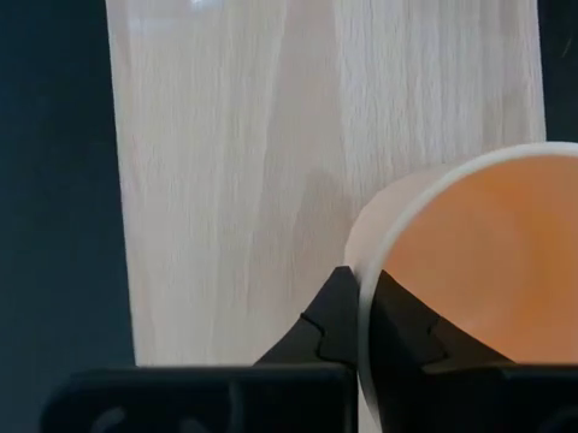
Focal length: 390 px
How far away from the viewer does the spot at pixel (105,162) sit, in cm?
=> 22.9 centimetres.
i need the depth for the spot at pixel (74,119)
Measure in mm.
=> 231 millimetres.
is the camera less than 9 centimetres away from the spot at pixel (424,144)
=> No.
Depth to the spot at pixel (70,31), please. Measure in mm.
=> 231 millimetres.
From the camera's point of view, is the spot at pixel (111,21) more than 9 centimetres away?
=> Yes.
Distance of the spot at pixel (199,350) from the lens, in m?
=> 0.184 metres.
